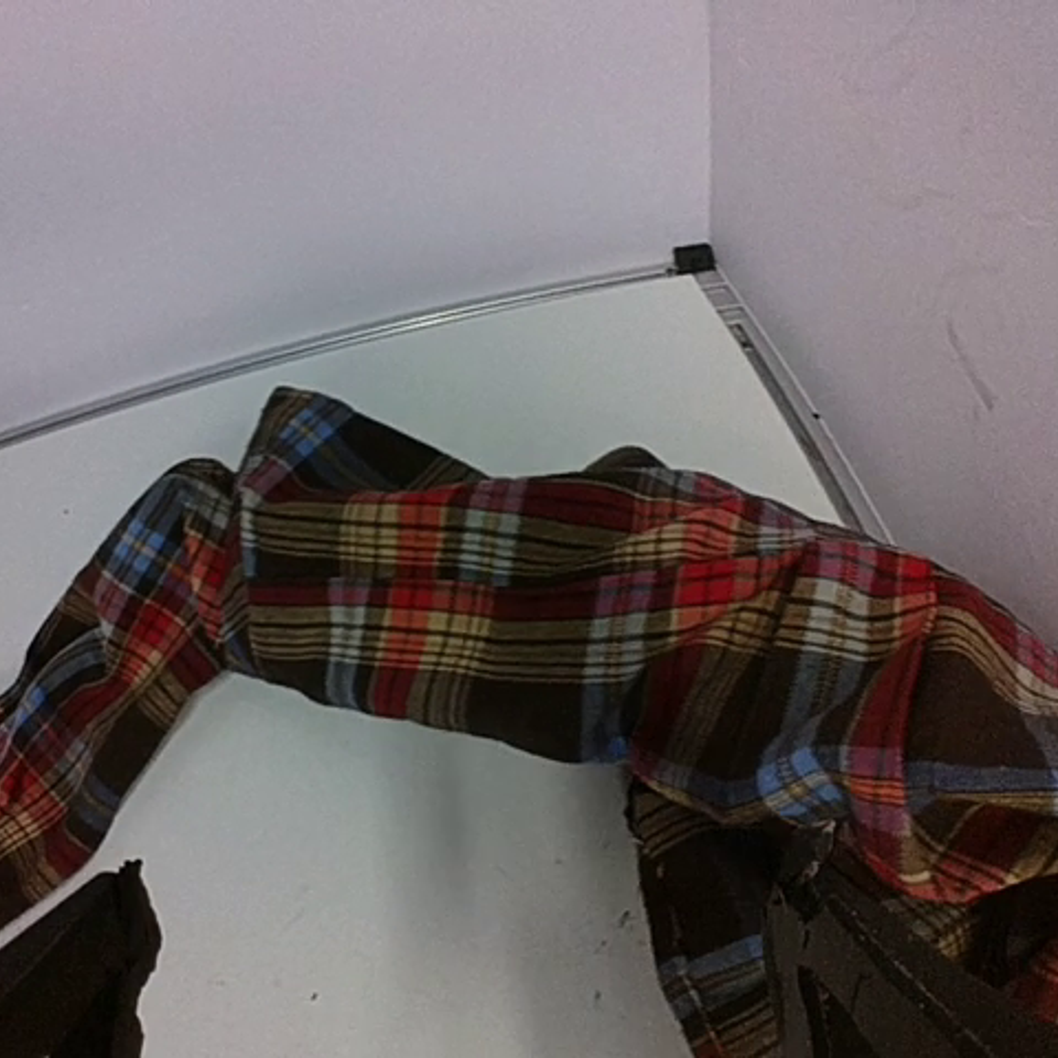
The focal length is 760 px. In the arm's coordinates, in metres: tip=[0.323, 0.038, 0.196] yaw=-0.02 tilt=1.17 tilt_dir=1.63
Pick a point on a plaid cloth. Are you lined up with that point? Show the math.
Plaid cloth: at (781, 671)
Going straight down, the gripper lands at: (575, 1007)
Error right in the picture ≈ 0.075 m
Error up in the picture ≈ 0.083 m
Picture right, in the arm's axes = (cos(yaw), sin(yaw)) = (cos(-0.02), sin(-0.02)) = (1.000, -0.020)
Picture up, in the arm's axes = (-sin(yaw), cos(yaw)) = (0.020, 1.000)
Move = error right × picture right + error up × picture up = 0.075 × (1.000, -0.020) + 0.083 × (0.020, 1.000) = (0.077, 0.082) m
New position = tip + move = (0.323, 0.038) + (0.077, 0.082) = (0.400, 0.120) m
Distance to move = √(0.077² + 0.082²) = 0.112 m
Lined up (within 0.02 m)? 0.112 ≥ 0.02, so no
